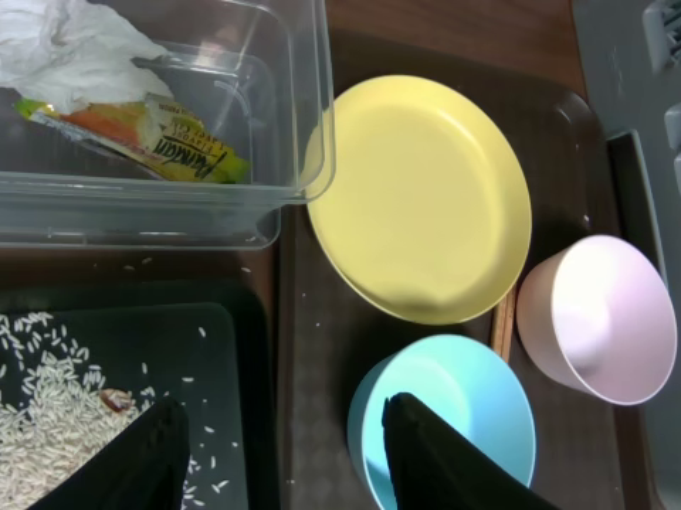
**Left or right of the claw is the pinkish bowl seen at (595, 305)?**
right

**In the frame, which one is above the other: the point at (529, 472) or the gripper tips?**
the gripper tips

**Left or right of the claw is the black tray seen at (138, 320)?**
left

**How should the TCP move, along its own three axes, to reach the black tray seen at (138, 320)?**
left by 8.5cm; down by 8.2cm; forward by 15.7cm

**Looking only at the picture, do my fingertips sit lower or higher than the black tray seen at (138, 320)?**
lower

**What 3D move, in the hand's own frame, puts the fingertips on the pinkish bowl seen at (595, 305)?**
right by 25.5cm; down by 12.7cm; forward by 24.6cm

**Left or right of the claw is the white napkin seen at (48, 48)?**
left

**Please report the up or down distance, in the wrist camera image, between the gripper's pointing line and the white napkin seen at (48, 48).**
up by 6.5cm

